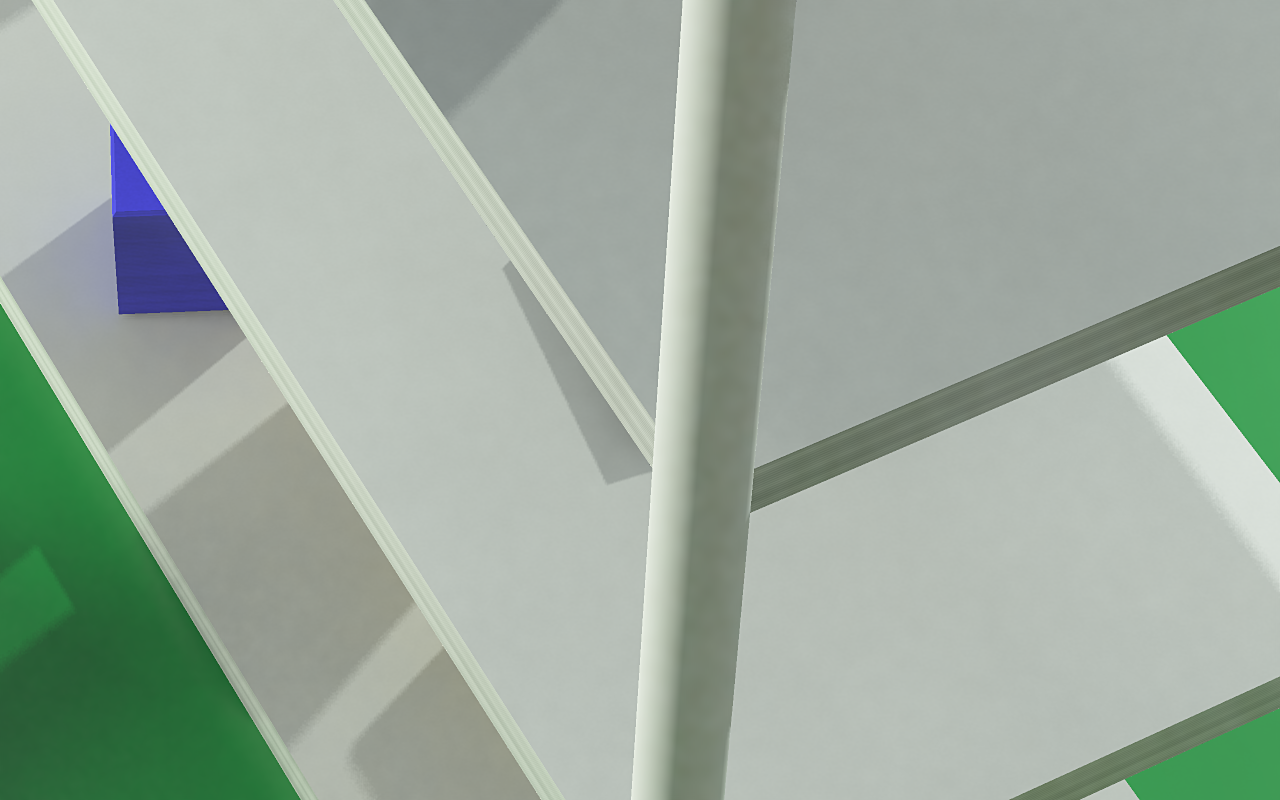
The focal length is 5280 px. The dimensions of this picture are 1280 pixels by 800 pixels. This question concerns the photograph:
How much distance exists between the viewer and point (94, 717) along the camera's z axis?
116.4 centimetres

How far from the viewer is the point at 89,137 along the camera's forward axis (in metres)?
1.250

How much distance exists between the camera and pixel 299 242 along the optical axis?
41.38 inches

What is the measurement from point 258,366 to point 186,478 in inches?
1.40

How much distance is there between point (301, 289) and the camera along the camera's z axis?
3.425ft

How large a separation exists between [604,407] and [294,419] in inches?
7.35

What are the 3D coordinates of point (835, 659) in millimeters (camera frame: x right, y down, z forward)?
(37, 49, 994)

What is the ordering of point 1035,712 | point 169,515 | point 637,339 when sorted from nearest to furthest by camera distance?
point 637,339, point 1035,712, point 169,515

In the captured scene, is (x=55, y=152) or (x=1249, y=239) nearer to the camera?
(x=1249, y=239)

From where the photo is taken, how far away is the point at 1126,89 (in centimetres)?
89.7

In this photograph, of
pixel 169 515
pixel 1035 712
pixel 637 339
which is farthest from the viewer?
pixel 169 515

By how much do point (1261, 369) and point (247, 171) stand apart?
0.940ft

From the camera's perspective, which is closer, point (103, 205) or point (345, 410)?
point (345, 410)

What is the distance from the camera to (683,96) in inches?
29.93

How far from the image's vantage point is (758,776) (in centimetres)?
97.7

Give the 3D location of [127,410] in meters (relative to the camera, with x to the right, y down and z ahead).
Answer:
(-0.117, 0.002, 1.201)

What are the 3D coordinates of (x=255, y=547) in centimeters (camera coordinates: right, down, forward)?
(-8.6, 3.3, 117.9)

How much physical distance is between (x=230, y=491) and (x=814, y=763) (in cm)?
24.7

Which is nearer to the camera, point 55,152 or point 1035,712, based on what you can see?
point 1035,712

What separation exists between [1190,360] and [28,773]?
0.951 feet

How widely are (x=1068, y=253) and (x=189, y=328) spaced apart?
15.12 inches

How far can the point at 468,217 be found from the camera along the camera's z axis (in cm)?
105.7

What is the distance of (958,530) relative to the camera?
1014 mm
